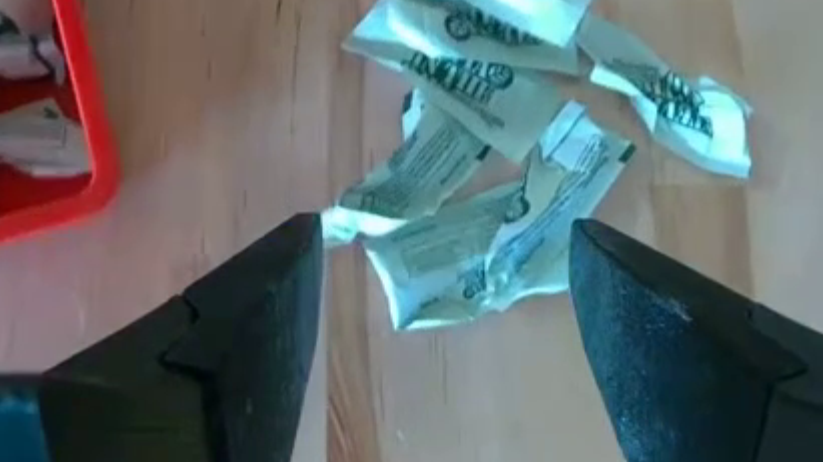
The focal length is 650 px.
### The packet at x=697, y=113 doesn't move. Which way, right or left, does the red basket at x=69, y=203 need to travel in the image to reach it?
right

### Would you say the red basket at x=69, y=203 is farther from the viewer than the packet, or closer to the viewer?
closer

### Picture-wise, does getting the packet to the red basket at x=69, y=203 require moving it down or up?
down

